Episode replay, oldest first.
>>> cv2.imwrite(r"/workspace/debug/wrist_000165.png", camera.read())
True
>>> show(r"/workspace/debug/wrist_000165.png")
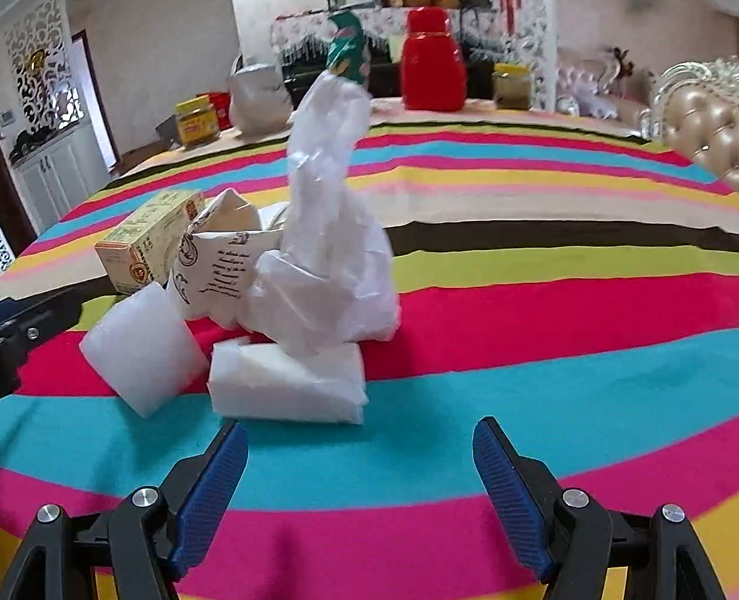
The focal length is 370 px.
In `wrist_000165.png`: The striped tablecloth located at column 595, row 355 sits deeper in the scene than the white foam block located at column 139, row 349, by 1.1 inches.
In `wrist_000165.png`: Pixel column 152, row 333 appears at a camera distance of 5.8 inches.
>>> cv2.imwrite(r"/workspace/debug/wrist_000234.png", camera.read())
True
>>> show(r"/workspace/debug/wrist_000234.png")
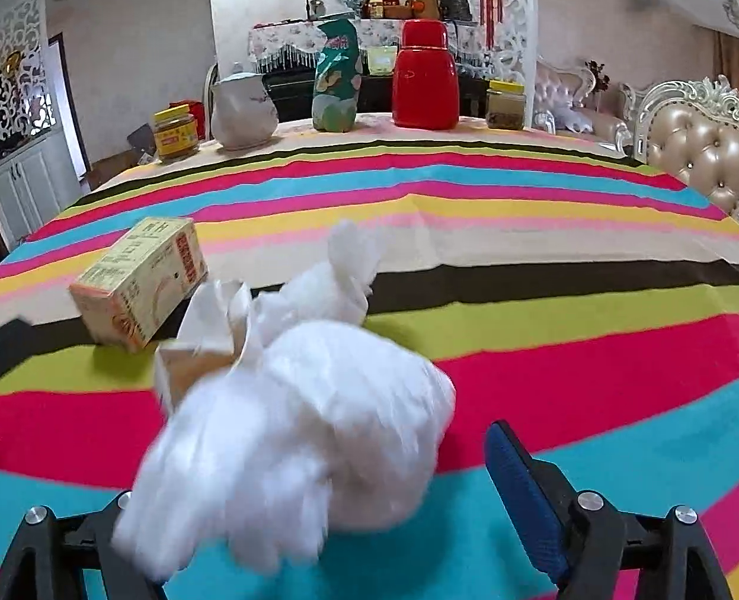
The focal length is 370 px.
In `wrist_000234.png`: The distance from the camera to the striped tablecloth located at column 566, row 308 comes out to 8.9 inches.
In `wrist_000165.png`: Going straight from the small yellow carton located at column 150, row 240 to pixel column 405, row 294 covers 7.8 inches.
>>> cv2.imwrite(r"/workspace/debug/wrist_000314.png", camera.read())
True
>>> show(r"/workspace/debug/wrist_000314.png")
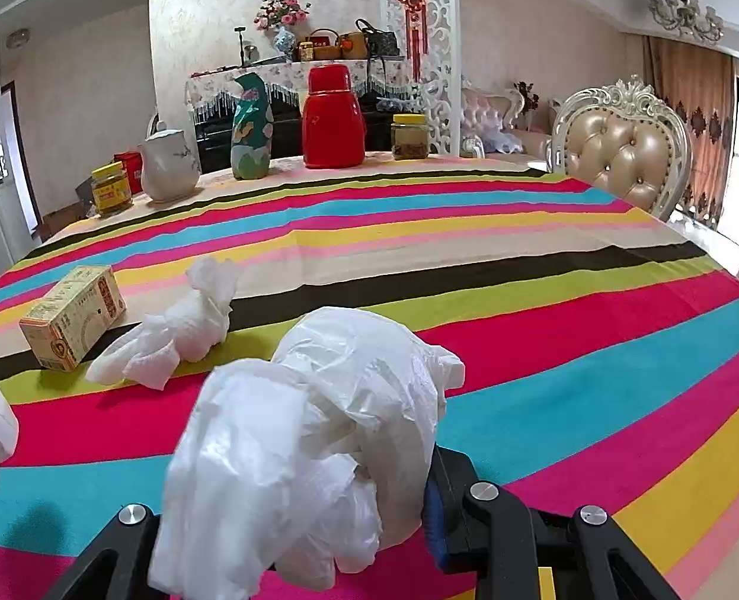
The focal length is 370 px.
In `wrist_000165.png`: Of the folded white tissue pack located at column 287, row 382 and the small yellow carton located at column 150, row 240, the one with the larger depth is the small yellow carton.
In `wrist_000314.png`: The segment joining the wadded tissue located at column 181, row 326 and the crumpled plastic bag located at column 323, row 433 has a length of 7.3 inches.
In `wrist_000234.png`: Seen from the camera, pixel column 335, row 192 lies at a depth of 15.4 inches.
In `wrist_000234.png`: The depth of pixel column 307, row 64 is 75.6 inches.
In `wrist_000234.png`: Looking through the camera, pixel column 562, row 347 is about 7.8 inches away.
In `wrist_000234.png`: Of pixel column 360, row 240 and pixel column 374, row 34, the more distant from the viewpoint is pixel column 374, row 34.
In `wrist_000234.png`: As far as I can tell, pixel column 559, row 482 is 3.0 inches from the camera.
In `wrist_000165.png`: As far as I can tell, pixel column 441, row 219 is 11.8 inches from the camera.
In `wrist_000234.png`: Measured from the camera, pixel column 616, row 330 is 8.2 inches away.
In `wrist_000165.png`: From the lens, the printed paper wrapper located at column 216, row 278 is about 6.4 inches away.
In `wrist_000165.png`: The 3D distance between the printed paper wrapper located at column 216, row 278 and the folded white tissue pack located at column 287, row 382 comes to 2.4 inches.
